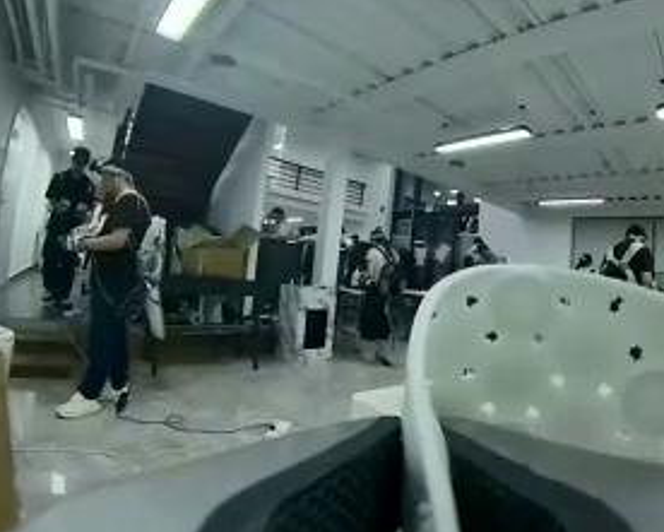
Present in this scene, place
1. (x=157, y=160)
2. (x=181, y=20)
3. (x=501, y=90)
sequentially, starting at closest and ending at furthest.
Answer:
(x=181, y=20) < (x=501, y=90) < (x=157, y=160)

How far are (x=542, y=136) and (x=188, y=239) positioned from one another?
4277 millimetres

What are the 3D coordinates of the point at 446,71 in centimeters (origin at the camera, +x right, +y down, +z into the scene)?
(92.9, -167.3, 273.8)

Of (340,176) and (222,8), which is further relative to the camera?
(340,176)

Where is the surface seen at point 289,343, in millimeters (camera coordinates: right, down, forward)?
(-463, 830, 3949)

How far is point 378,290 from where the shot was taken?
411.9 centimetres

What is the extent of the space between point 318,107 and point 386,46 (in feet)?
4.974

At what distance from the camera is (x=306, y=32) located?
267.8 centimetres

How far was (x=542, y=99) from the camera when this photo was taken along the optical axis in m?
3.019

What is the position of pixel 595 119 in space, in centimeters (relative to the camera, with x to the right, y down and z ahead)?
(281.0, -160.4, 310.0)

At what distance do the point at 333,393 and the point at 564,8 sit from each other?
11.314ft

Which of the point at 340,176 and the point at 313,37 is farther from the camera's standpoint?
the point at 340,176

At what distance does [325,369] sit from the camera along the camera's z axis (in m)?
3.778

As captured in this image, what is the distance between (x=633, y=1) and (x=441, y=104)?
88.24 inches

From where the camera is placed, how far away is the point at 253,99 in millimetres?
3835

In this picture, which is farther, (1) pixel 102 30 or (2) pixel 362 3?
(1) pixel 102 30

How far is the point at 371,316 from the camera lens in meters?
4.175

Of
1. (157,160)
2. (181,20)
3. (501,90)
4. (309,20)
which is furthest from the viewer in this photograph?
(157,160)

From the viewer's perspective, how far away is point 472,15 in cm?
211.2

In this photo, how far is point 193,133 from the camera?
14.236 feet

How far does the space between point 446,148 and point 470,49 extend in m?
1.459

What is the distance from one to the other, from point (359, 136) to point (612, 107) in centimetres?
307.1

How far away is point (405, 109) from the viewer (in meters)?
3.807
